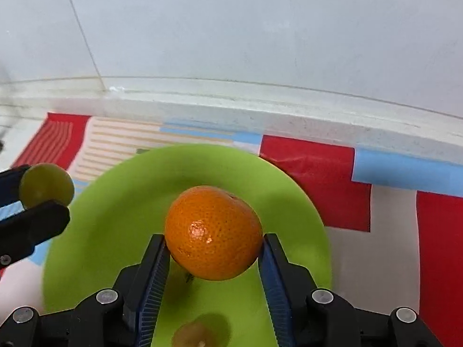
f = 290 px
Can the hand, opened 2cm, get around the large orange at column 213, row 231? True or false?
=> false
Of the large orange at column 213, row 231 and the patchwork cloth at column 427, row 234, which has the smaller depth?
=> the large orange
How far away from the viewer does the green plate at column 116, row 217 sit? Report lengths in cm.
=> 23.7cm
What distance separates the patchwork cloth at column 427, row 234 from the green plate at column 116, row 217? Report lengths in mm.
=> 267mm
